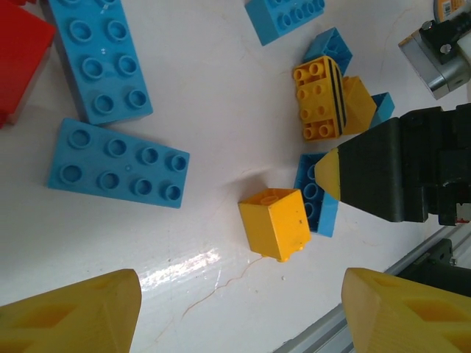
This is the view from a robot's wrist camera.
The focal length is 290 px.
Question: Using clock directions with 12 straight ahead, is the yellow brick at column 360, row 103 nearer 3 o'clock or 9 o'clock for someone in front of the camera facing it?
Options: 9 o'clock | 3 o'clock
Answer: 9 o'clock

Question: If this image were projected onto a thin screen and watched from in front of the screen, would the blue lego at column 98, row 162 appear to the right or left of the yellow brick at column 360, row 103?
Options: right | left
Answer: left

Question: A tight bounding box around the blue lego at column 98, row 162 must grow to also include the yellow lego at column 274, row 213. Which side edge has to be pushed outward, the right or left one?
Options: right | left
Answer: right

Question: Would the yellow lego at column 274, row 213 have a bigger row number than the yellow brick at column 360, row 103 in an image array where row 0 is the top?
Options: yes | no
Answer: yes

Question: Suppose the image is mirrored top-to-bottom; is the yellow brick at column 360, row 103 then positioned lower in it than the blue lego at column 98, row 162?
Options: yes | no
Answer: yes

